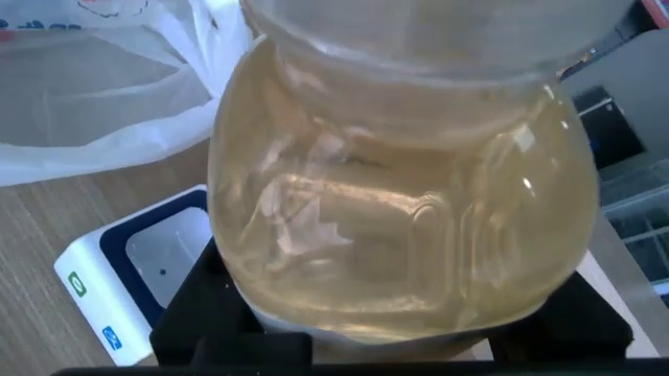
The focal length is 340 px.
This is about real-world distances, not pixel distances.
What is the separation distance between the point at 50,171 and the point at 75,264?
6.3 cm

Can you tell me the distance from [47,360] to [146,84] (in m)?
0.256

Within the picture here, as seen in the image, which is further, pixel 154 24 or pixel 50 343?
pixel 154 24

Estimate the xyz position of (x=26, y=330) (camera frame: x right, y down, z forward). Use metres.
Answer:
(-0.202, 0.096, 0.224)

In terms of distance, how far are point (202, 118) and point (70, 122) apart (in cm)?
11.2

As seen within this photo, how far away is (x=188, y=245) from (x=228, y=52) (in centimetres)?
18.6

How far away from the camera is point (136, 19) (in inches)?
14.36

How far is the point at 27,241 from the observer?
244 millimetres

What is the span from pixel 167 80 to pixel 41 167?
18.8 cm

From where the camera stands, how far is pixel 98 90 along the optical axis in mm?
324

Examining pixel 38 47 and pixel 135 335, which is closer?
pixel 135 335

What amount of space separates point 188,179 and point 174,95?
0.293 feet

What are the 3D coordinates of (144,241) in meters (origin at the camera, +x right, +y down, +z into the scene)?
(-0.133, 0.040, 0.241)

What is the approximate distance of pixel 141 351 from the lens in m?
0.216

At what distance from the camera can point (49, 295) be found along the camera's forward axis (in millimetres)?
239

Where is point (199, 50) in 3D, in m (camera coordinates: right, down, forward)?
(-0.142, -0.145, 0.365)

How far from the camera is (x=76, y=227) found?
266mm

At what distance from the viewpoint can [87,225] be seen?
27.1 cm

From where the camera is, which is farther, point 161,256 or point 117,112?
point 117,112

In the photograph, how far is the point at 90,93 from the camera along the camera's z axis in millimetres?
319

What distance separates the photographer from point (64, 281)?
24.0cm
